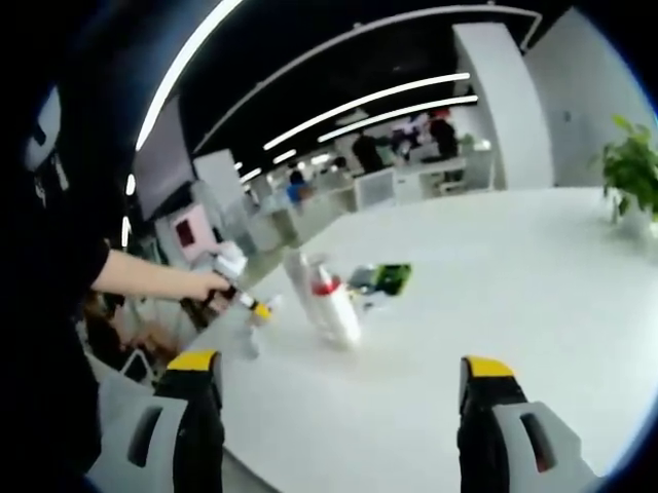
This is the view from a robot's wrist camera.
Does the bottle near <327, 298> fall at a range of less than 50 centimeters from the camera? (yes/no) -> Yes
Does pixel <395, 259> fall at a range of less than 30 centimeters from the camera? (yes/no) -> No
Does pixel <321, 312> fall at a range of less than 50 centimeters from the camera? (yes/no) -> Yes
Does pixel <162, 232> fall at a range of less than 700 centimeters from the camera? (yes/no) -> Yes
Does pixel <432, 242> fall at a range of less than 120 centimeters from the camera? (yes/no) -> Yes
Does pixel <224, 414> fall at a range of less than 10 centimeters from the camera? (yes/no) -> No
